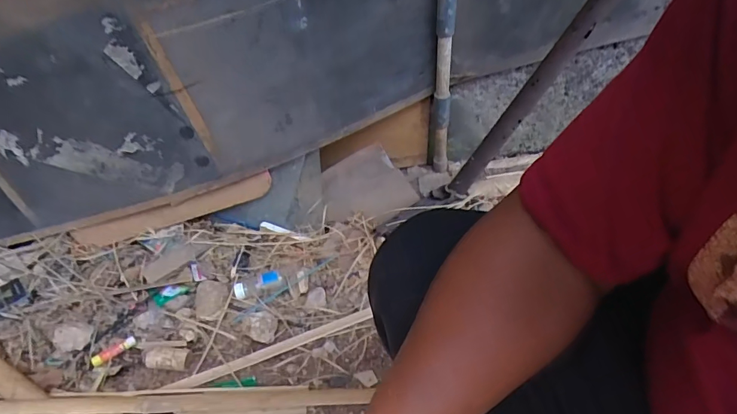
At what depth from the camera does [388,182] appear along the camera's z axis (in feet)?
3.24

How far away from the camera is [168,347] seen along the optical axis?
811 millimetres

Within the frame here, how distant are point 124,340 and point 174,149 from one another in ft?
1.21

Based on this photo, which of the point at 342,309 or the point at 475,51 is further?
the point at 475,51

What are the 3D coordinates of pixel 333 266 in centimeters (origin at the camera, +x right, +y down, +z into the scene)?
(-7.2, 12.3, 91.5)

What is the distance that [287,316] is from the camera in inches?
33.23

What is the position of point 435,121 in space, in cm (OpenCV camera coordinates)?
(15.5, -19.6, 101.9)

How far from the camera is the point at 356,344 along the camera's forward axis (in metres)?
0.80

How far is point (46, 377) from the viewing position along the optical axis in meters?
0.77

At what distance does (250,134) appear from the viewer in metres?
0.85

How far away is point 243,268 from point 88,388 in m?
0.33

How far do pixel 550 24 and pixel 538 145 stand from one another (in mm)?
290

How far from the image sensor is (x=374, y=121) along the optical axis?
3.120 feet

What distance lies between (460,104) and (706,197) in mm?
838

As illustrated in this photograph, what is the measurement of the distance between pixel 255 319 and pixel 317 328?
0.378 feet

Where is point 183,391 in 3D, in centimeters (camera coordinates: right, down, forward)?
(-29.9, 29.9, 71.7)

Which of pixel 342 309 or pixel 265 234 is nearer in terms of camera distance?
pixel 342 309

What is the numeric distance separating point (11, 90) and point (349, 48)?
23.82 inches

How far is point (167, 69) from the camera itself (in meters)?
0.75

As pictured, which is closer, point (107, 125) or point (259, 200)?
point (107, 125)

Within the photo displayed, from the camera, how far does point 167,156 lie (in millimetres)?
843
